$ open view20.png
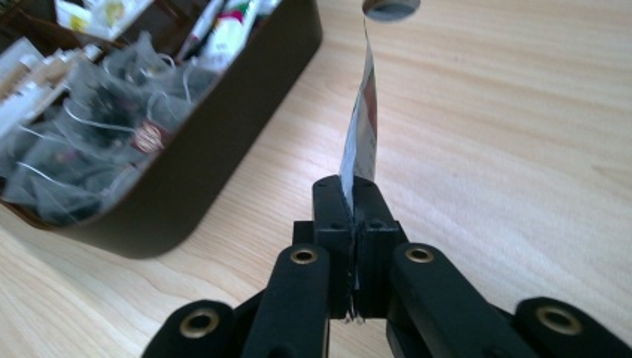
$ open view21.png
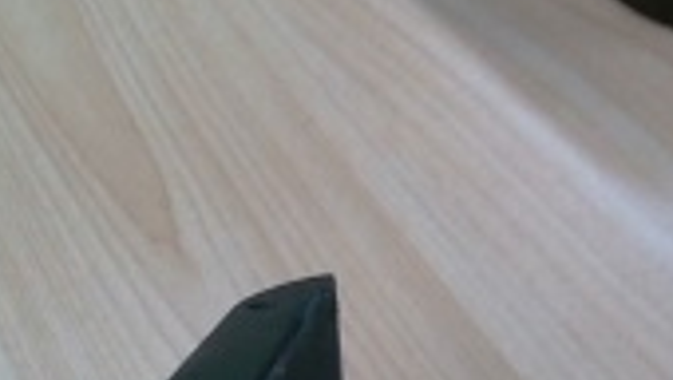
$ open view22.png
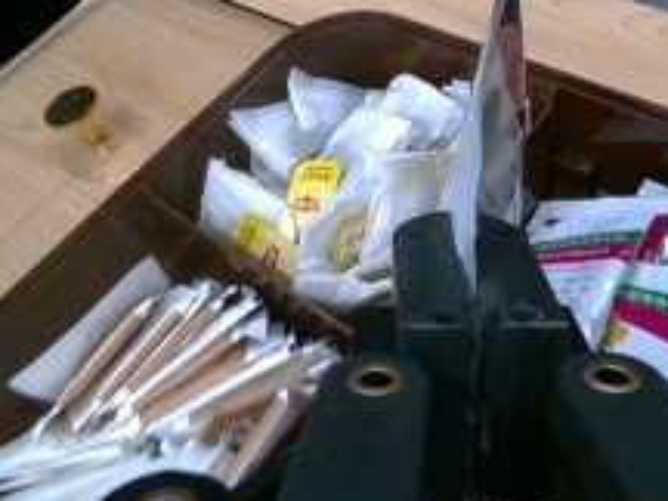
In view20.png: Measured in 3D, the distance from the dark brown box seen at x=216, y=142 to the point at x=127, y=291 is 4 inches.
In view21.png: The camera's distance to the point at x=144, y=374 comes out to 7 inches.
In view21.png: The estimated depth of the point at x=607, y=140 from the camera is 7 inches.
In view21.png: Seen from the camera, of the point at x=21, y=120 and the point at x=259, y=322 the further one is the point at x=21, y=120.
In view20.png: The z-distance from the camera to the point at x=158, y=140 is 7 inches.
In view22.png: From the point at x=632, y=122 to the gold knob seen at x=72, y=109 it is 12 inches.
